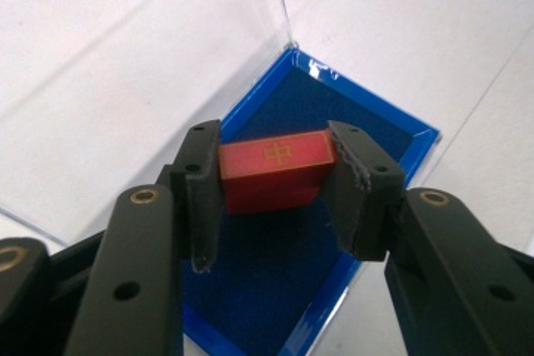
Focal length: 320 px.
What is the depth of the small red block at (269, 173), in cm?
10.0
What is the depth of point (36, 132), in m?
0.16
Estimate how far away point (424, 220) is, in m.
0.07
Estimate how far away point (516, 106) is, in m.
0.17
